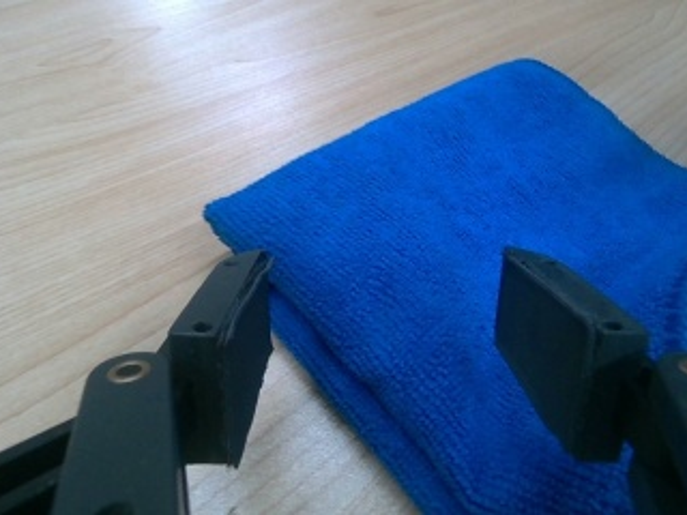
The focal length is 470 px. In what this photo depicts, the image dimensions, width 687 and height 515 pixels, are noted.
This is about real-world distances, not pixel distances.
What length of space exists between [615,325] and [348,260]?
6.6 cm

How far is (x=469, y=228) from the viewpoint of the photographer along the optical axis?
146 mm

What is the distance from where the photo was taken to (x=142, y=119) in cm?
19.7

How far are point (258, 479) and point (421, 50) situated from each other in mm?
219

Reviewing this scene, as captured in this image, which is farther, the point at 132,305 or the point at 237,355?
the point at 132,305

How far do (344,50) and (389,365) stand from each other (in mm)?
190

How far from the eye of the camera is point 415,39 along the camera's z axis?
25.3cm

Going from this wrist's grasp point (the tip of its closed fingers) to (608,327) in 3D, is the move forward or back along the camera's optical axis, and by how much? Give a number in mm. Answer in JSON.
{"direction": "back", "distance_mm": 44}

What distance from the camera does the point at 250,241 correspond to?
0.402 feet

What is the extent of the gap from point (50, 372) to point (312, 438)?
0.250ft

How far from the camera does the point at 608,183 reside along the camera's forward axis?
0.17 metres

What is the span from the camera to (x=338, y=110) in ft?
0.69

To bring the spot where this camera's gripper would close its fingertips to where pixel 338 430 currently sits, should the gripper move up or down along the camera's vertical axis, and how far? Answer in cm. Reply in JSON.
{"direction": "down", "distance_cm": 3.8}

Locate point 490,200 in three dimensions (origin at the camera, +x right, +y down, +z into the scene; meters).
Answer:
(0.050, -0.019, 0.160)

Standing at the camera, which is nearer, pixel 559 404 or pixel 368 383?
pixel 559 404

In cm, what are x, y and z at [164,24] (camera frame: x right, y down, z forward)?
(-9.5, -12.3, 24.4)

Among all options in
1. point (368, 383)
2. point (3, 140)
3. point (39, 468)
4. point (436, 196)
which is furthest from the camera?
point (3, 140)

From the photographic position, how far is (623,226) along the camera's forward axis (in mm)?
159

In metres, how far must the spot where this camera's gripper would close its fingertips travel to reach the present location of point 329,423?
0.04

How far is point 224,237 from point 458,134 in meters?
0.09

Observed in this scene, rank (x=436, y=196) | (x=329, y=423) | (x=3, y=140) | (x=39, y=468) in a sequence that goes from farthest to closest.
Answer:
1. (x=3, y=140)
2. (x=436, y=196)
3. (x=329, y=423)
4. (x=39, y=468)

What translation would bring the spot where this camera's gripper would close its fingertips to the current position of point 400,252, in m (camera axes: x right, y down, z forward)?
(0.007, -0.009, 0.014)

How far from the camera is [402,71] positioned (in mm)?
233

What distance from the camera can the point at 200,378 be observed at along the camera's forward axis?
6.9cm

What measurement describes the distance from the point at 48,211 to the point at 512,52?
0.769ft

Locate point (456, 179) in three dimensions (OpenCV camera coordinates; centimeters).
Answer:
(3.9, -2.7, 16.1)

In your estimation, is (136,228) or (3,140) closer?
(136,228)
